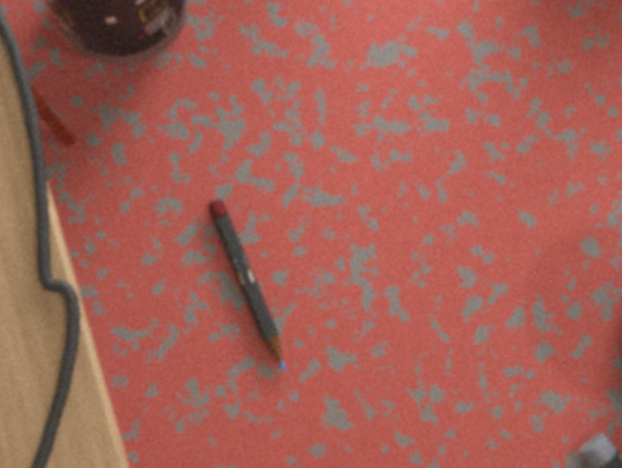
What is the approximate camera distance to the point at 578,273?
515 mm

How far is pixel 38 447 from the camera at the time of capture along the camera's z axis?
0.307 metres

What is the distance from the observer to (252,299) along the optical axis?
50.2 cm

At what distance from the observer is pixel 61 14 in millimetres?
471

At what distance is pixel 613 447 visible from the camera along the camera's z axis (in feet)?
1.608

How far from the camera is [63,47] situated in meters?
0.529
